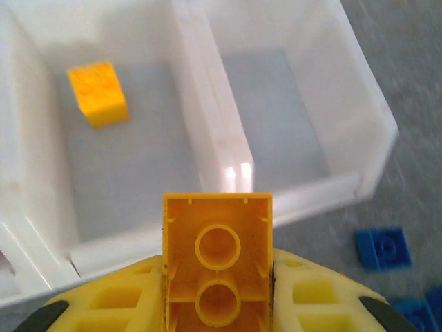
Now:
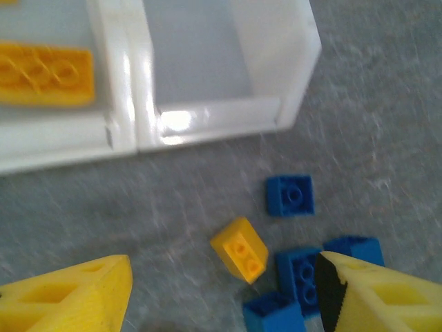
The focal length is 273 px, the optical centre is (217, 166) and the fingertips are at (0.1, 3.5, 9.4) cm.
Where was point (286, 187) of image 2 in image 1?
[379, 240]
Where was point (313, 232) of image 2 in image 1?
[412, 281]
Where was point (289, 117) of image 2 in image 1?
[370, 187]
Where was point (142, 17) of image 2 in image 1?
[242, 137]
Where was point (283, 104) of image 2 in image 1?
[362, 177]
